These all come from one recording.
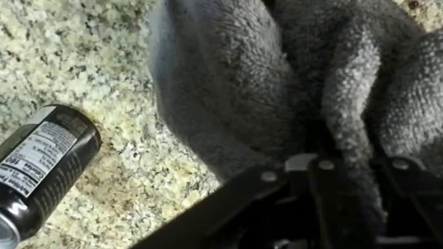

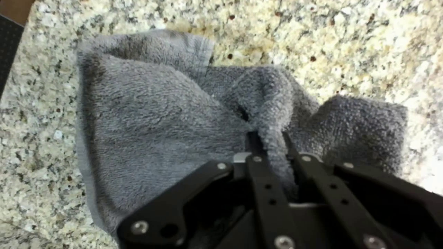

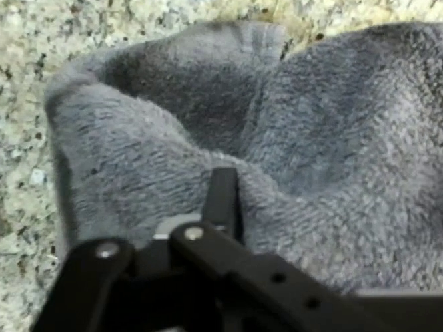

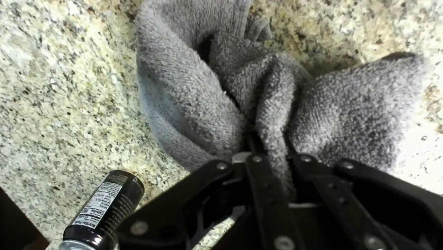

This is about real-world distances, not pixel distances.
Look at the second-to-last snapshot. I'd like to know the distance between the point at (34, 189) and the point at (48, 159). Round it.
Best guess: 2cm.
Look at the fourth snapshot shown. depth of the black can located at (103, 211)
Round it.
Looks like 33cm.
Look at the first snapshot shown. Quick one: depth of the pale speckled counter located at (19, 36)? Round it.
About 37cm.
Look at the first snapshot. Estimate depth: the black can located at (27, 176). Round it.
Approximately 33cm.
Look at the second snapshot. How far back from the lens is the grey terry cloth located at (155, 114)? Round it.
19cm, roughly.
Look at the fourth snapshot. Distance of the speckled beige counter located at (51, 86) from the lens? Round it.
The depth is 34cm.
